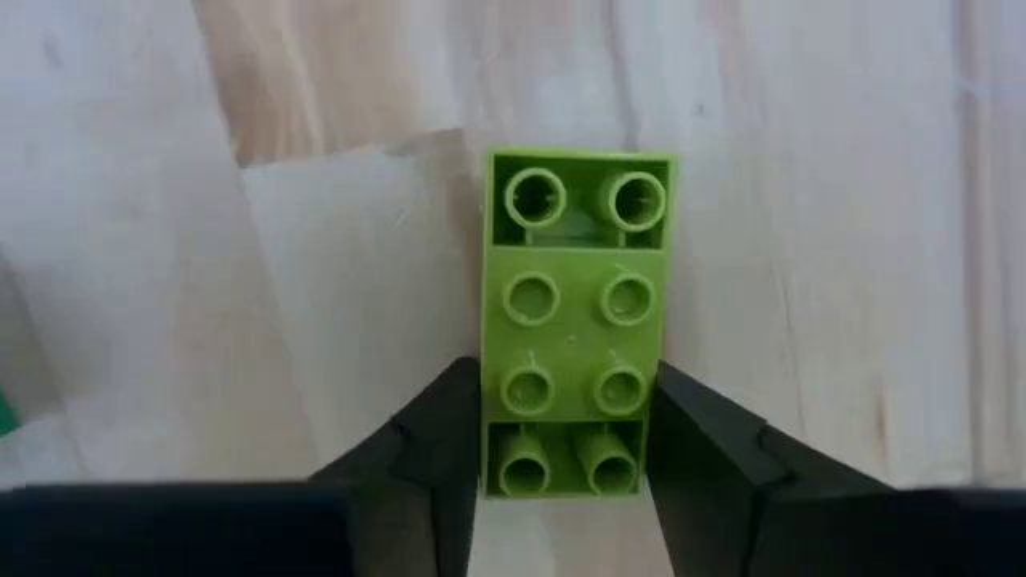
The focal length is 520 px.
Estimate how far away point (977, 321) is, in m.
0.120
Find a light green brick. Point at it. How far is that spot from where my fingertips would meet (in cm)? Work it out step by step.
Where the fingertips would meet: pixel (564, 378), depth ~ 10.9 cm
Light green brick: pixel (579, 321), depth ~ 9.0 cm
Ahead = object depth - fingertip depth = 9.0 - 10.9 = -1.9 cm
Right of the fingertips ~ 0.1 cm
Down from the fingertips ~ -1.3 cm
Distance = sqrt(ahead**2 + right**2 + down**2) = sqrt((-1.9)**2 + 0.1**2 + (-1.3)**2) = 2.3 cm
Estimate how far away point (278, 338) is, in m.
0.096
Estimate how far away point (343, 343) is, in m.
0.098
